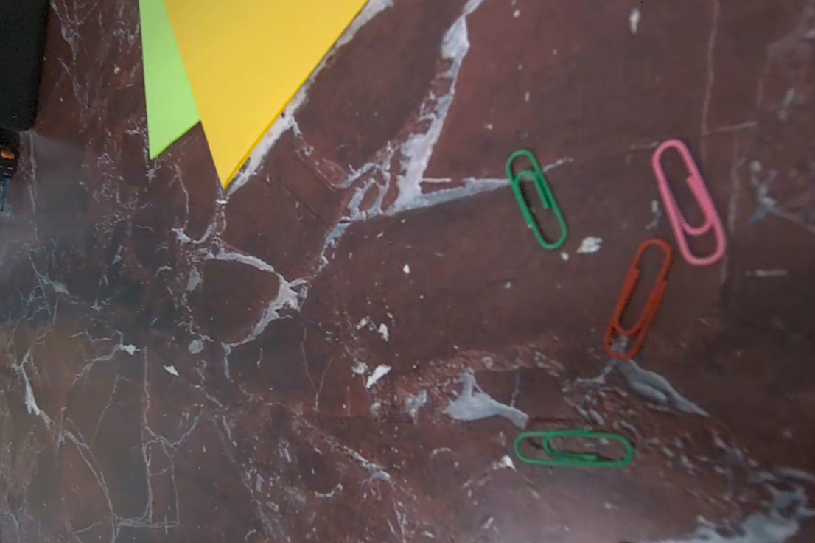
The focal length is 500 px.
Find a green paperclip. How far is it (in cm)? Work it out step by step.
Position in the image: (558, 457)
Opposite edges: (513, 448), (634, 448)
Apparent size = 634 - 513 = 121 px
True size ≈ 3.0 cm
Depth = focal length * true size / apparent size = 500 * 3.0 / 121 = 12.4 cm
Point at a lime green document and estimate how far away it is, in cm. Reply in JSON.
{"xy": [175, 116], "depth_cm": 26.7}
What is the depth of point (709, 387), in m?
0.110
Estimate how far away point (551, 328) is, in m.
0.134
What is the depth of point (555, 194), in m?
0.133
